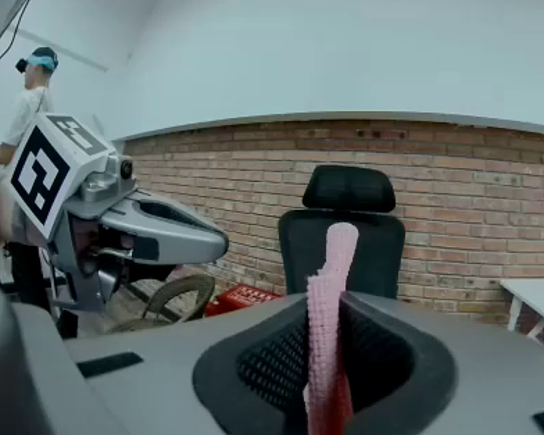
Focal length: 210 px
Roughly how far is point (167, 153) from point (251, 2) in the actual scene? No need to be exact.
around 148 cm
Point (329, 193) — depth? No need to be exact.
around 85 cm
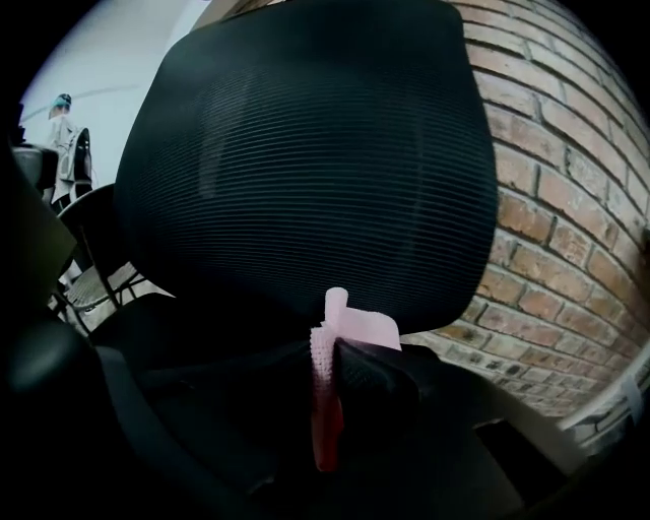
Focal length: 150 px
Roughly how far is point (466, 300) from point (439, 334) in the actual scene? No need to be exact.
around 23 cm
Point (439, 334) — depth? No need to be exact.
around 28 cm
